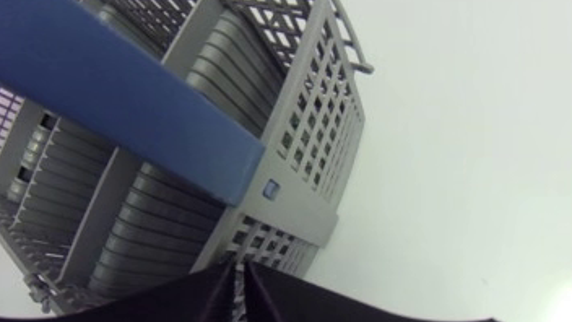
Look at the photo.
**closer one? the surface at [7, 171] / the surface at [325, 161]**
surface at [325, 161]

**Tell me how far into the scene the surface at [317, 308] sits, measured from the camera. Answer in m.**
0.062

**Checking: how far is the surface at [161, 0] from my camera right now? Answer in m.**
0.175

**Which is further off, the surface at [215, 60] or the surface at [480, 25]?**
surface at [480, 25]

